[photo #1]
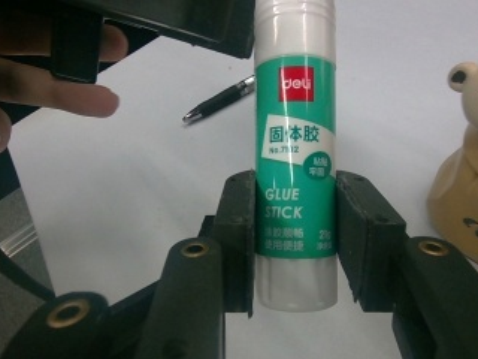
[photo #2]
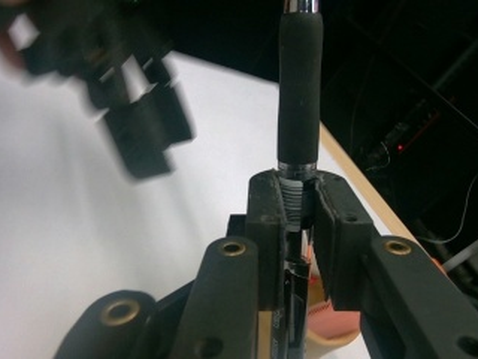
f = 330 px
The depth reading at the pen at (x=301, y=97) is 8 cm.
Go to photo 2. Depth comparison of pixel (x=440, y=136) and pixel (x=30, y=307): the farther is pixel (x=440, y=136).
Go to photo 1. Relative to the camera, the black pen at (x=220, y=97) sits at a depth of 28 cm.
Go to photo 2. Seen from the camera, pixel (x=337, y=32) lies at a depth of 135 cm.
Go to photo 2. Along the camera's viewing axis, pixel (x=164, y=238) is 25 cm out.
